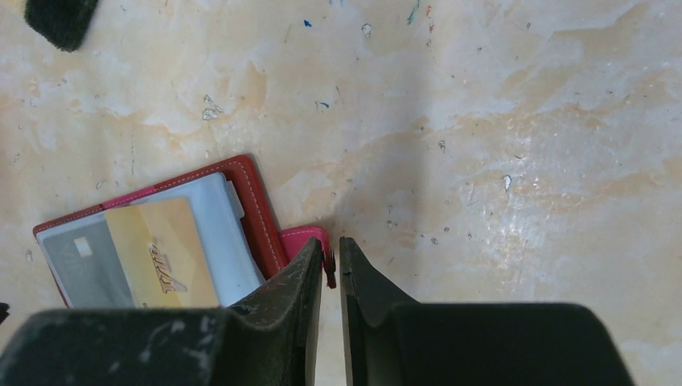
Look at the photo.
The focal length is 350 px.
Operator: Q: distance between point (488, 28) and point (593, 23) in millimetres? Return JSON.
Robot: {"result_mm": 35}
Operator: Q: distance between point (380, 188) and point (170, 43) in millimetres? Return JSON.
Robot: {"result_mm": 122}
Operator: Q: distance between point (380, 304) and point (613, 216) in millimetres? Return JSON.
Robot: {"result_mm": 115}
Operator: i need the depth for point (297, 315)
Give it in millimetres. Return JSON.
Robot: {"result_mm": 74}
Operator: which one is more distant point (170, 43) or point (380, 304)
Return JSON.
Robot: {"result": "point (170, 43)"}
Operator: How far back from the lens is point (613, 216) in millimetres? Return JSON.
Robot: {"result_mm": 135}
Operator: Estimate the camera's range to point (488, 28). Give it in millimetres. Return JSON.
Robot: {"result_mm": 131}
